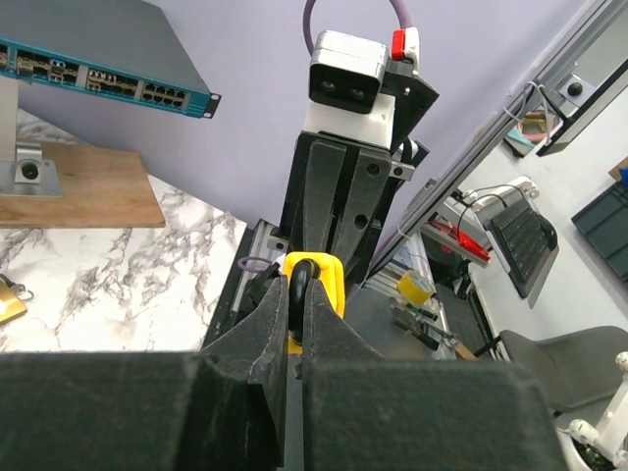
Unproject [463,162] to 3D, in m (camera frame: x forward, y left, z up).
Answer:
(0.795, -0.305, 0.161)

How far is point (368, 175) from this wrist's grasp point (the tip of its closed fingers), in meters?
0.113

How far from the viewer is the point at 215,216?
88.1cm

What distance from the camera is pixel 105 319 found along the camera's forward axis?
581 millimetres

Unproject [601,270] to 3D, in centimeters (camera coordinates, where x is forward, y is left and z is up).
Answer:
(228.4, -170.9, -18.1)

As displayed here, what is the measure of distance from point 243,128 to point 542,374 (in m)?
2.001

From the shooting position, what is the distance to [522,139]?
3.449m

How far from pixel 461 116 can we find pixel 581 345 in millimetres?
1904

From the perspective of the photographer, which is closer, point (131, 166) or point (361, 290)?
point (131, 166)

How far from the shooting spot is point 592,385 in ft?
6.252

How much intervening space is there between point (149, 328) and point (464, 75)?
71.7cm

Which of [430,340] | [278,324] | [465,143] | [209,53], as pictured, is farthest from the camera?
[430,340]

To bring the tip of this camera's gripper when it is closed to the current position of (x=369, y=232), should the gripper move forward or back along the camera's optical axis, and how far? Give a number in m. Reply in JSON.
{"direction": "forward", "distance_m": 0.115}

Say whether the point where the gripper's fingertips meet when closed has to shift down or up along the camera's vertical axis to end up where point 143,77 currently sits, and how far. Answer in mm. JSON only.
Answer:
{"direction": "up", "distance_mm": 233}

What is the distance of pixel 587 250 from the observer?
7.923 ft

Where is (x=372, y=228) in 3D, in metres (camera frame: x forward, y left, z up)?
(0.265, -0.038, 0.008)

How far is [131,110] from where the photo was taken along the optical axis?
80.8 cm

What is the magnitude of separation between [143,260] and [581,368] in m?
2.232

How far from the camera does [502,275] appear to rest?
9.774 ft

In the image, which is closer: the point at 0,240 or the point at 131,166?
the point at 0,240

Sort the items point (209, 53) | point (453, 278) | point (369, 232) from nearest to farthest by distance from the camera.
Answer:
1. point (369, 232)
2. point (209, 53)
3. point (453, 278)

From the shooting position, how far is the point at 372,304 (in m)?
0.962

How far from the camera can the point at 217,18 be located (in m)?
0.696

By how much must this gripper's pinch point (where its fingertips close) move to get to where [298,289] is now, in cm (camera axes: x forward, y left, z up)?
(-1.8, 0.0, 0.2)

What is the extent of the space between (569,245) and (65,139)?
2841mm

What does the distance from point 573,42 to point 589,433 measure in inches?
31.07
